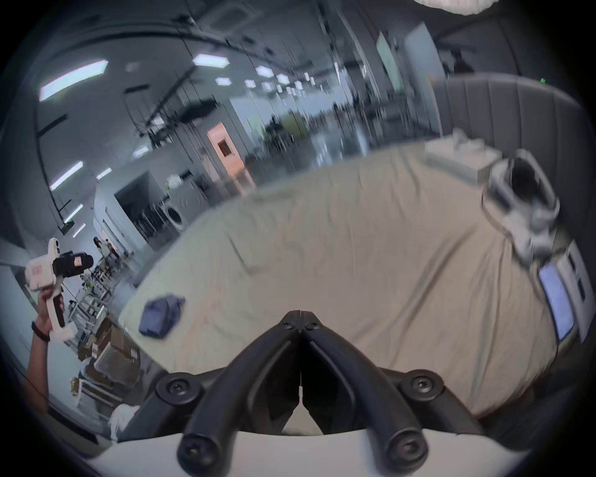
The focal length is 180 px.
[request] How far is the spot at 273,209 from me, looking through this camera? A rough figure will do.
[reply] about 79 cm
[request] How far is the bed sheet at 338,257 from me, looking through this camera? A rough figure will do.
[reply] about 42 cm
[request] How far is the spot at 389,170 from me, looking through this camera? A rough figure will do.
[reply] about 66 cm
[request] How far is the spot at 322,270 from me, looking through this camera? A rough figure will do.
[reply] about 41 cm
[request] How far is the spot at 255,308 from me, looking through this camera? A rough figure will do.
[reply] about 39 cm
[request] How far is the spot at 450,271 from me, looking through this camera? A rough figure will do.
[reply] about 26 cm
